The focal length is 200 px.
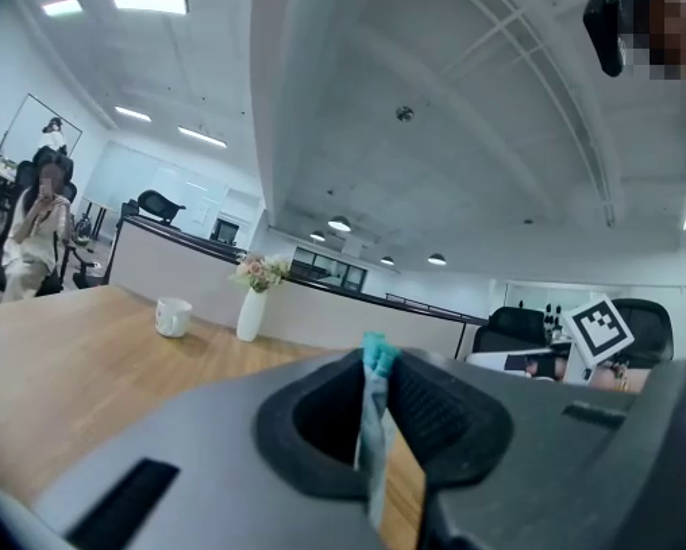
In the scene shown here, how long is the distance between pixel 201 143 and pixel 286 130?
342.0cm

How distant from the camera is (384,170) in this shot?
369.1cm

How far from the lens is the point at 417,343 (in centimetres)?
104.5

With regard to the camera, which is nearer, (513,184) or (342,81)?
(342,81)

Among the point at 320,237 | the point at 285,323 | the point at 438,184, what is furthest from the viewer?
the point at 320,237

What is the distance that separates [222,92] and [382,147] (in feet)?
9.925

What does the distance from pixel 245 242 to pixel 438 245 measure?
5241 mm

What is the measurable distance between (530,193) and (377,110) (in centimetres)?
320.8

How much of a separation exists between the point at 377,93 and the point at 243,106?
7.781ft

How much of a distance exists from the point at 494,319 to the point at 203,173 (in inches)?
232.49

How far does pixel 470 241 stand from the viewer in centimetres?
476.5

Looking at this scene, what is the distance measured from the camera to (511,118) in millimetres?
1605

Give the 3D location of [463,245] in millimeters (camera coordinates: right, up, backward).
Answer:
(3325, 768, -4968)

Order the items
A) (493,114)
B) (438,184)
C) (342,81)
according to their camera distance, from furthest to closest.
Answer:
(438,184), (342,81), (493,114)

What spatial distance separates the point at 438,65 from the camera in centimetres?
142.8

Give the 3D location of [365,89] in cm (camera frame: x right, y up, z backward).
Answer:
(21.9, 251.2, -210.8)

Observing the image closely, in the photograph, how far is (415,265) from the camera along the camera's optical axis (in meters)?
6.282

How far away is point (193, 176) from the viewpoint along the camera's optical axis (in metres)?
4.041

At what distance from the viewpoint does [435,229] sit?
201.73 inches

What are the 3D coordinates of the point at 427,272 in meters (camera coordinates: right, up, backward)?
(2.711, 0.047, -6.221)

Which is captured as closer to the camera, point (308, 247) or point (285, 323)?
point (285, 323)

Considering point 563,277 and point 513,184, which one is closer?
point 513,184

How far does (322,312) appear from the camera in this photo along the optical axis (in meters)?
0.858
